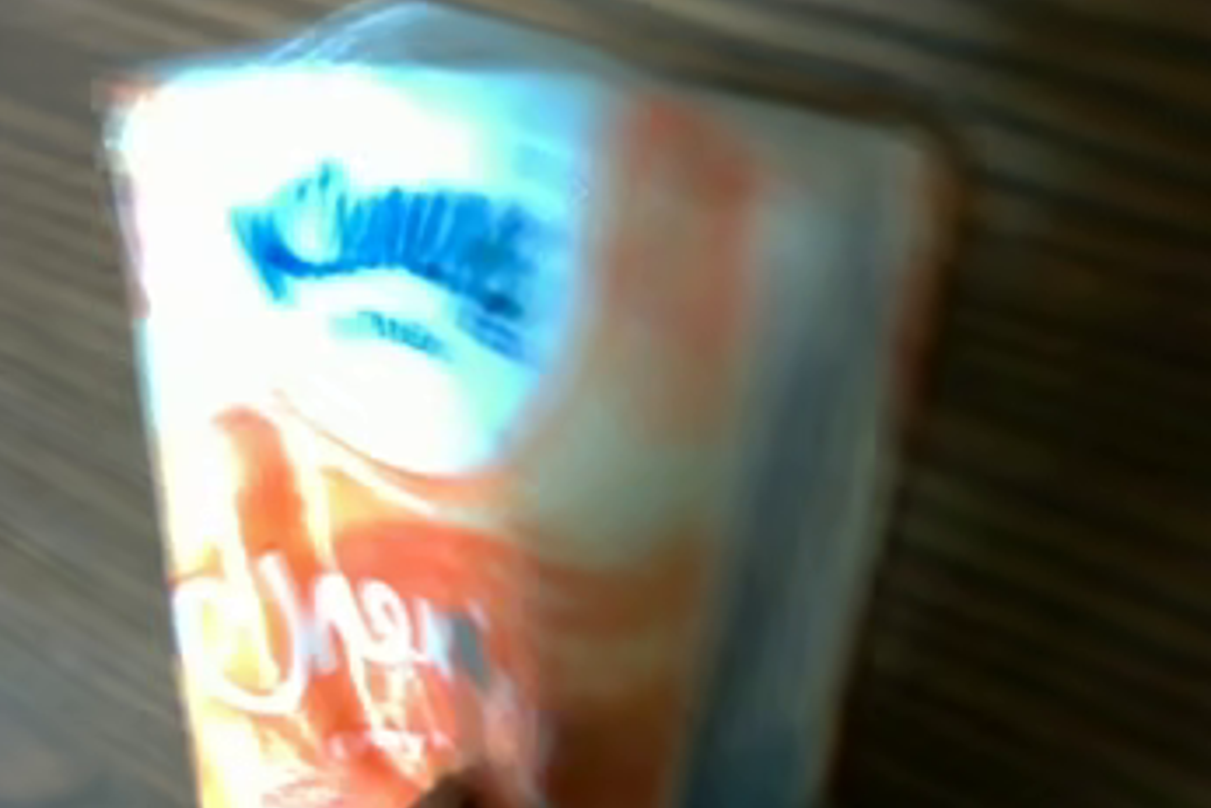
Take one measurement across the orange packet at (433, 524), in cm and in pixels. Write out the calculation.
Physical size ≈ 5.4 cm
Edges: (150, 462), (854, 617)
Size in pixels = √((854 - 150)² + (617 - 462)²) = 721 px
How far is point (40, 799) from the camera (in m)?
0.151
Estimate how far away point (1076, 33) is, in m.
0.075
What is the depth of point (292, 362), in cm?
7.5
